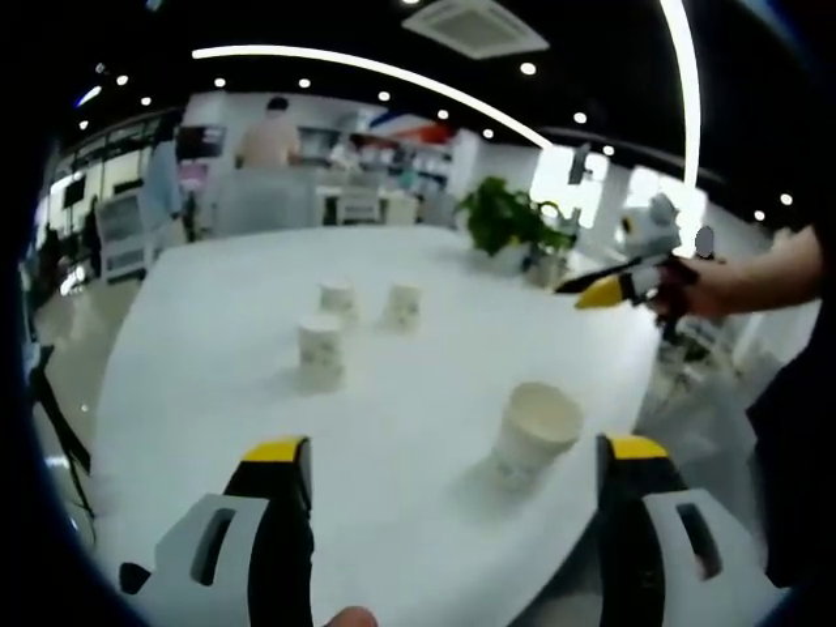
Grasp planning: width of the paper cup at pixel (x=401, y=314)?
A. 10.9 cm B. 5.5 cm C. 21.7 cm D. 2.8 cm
B
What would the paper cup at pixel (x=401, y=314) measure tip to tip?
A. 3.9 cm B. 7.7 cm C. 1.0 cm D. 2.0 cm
B
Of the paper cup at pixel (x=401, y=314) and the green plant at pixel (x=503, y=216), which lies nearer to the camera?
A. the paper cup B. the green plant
A
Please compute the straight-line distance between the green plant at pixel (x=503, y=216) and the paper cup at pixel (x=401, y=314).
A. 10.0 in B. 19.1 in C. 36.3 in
B
